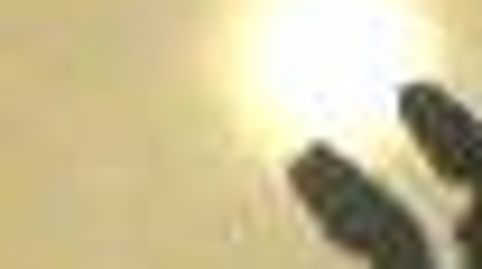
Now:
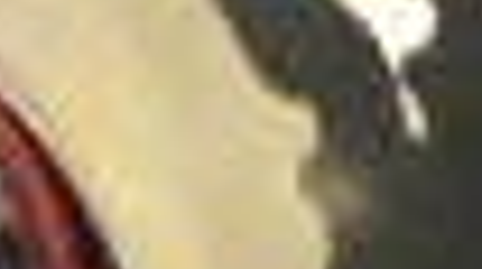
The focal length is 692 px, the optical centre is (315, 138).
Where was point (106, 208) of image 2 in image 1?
out of view
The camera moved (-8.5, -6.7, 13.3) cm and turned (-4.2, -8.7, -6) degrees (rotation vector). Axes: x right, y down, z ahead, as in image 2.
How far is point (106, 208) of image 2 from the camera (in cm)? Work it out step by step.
Same point in image 1: out of view, so can't triangulate
Depth by eye ≈ 12.9 cm
